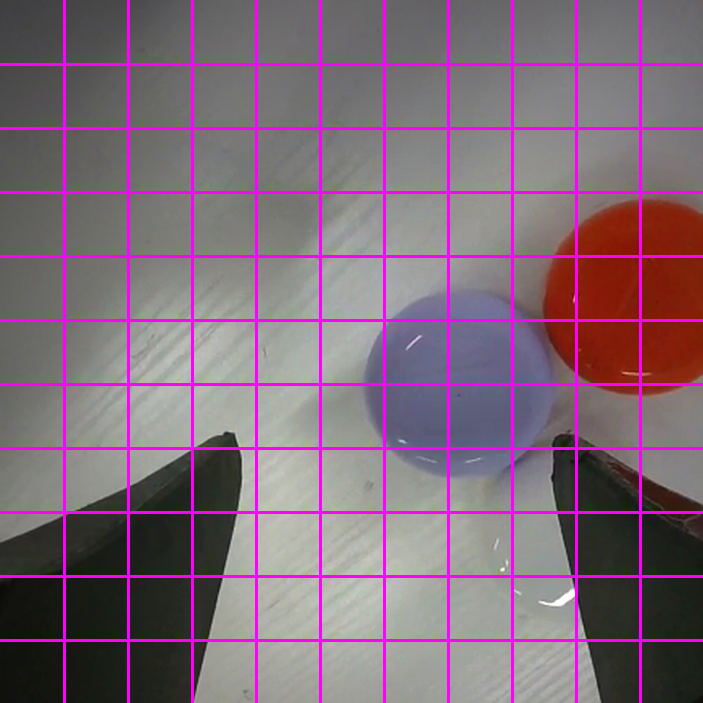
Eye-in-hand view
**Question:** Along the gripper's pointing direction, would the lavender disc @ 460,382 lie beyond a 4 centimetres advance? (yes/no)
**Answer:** No.

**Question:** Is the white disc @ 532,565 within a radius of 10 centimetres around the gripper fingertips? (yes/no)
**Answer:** Yes.

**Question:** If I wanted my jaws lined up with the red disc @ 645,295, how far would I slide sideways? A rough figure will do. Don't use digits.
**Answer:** Six centimetres right.

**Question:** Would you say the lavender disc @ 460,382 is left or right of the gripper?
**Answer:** Right.

